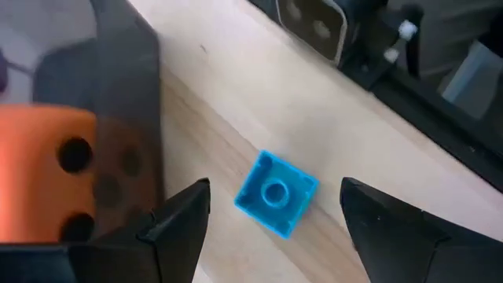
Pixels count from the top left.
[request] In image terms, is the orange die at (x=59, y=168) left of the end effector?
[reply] Yes
